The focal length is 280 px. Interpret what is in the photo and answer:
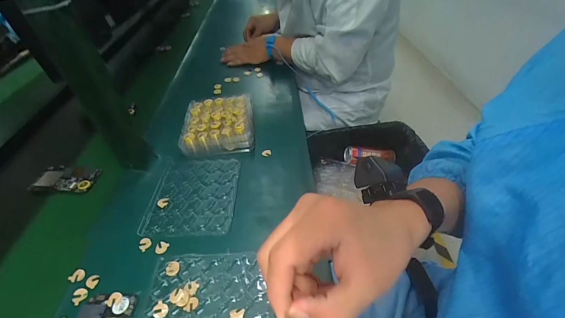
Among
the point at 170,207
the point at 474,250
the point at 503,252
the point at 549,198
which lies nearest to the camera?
the point at 549,198

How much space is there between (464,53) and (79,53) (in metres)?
1.337

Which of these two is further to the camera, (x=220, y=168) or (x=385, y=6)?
(x=385, y=6)

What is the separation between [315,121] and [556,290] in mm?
728

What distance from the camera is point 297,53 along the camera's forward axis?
2.902 feet

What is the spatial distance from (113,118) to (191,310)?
0.331m

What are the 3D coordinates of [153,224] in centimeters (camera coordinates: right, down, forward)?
(-20.6, 10.5, 44.9)

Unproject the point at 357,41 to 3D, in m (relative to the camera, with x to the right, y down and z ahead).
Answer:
(0.188, -0.295, 0.703)

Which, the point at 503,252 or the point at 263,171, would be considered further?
the point at 263,171

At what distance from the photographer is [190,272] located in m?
0.387

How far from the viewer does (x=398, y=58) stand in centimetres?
96.0

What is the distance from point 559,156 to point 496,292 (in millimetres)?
126

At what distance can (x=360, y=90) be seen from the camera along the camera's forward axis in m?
0.895

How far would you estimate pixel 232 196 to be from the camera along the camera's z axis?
48.0cm

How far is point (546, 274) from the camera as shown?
0.196 metres

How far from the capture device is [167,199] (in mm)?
479

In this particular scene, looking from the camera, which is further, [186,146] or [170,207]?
[186,146]

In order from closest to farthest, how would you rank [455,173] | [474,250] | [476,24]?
[474,250], [455,173], [476,24]

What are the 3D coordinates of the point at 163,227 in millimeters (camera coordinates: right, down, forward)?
(-188, 108, 441)

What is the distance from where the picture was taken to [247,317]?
34.3 centimetres

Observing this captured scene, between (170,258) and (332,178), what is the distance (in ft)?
1.625

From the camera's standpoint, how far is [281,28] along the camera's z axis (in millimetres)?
1015

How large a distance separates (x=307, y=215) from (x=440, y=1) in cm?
108.3
